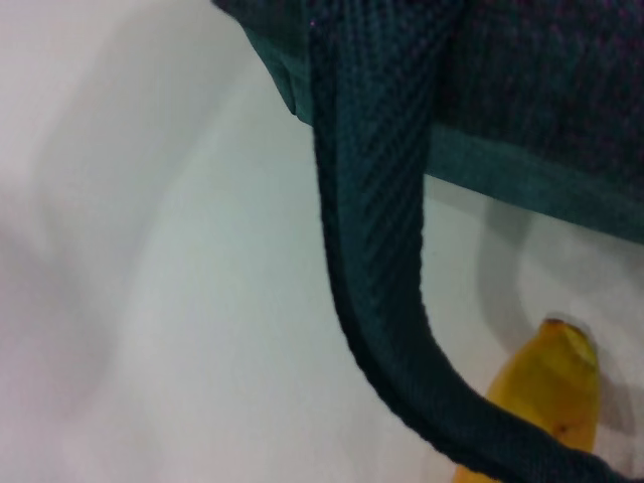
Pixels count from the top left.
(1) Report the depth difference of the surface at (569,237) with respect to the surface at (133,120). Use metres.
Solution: Just about -0.053 meters.
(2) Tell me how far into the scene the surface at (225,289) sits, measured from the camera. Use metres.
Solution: 0.239 meters, roughly.
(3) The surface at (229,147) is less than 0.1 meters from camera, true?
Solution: No
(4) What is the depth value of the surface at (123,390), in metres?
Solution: Depth: 0.237 meters.
